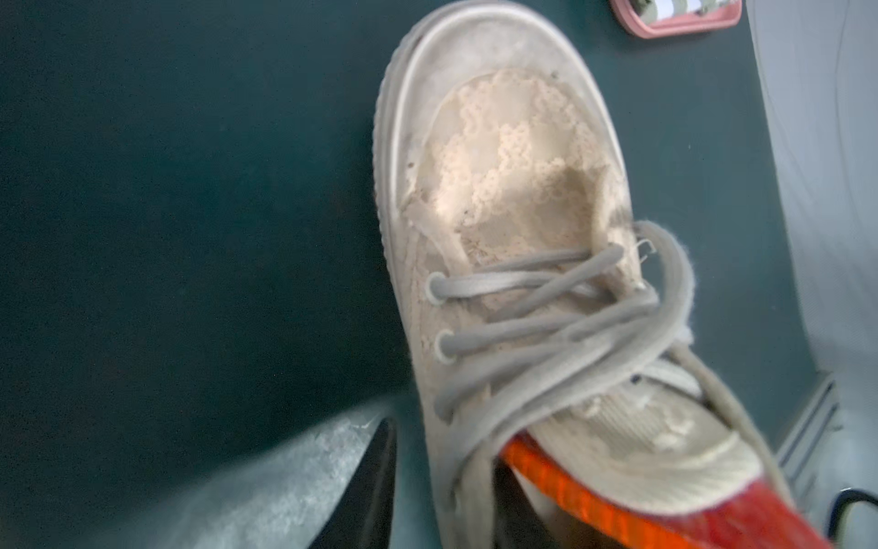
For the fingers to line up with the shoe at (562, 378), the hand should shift 3.2 centimetres to the right.
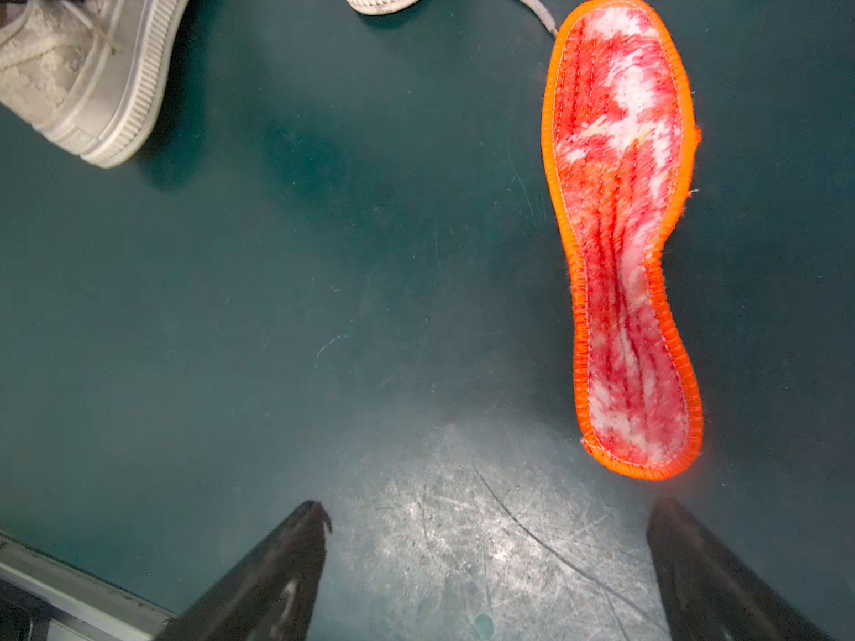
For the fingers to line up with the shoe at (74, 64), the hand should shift 29.3 centimetres to the left.
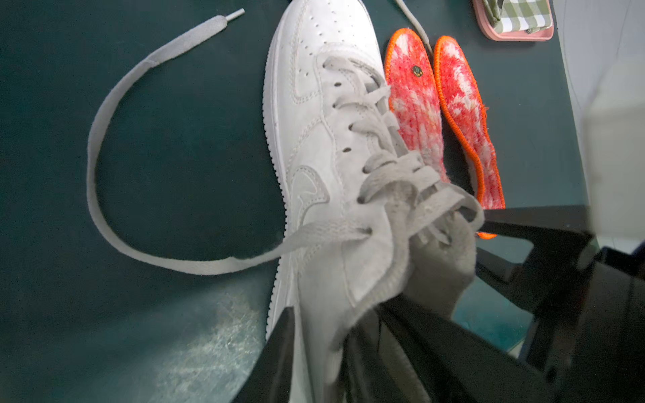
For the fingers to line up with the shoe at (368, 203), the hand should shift 2.0 centimetres to the right.
